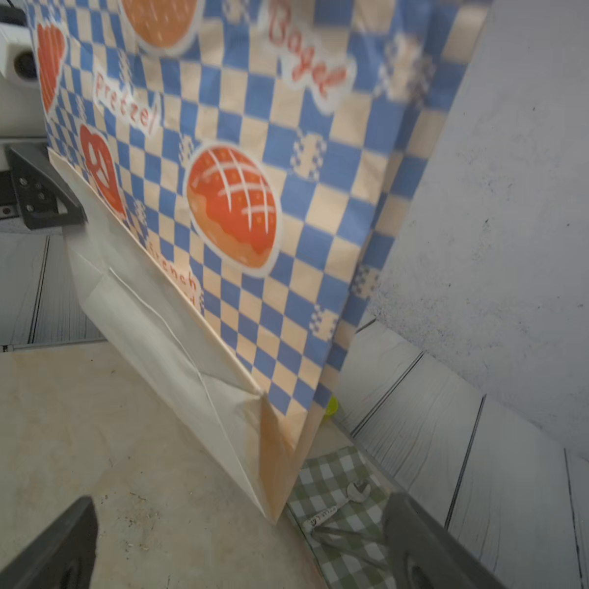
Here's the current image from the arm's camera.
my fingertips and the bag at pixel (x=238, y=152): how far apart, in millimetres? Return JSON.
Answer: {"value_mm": 107}
